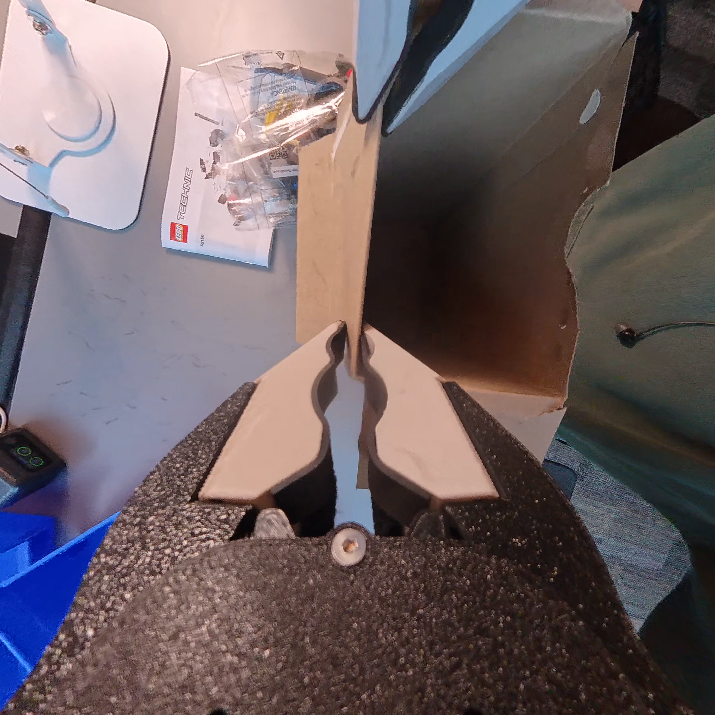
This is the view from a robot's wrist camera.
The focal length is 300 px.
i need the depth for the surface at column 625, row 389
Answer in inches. About 11.8 in.
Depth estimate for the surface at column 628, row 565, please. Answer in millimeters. About 1246 mm.
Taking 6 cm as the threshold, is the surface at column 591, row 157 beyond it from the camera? Yes.
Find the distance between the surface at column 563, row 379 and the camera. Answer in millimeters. About 135 mm.
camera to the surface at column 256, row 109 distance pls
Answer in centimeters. About 28.5 cm.
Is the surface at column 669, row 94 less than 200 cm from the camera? Yes.
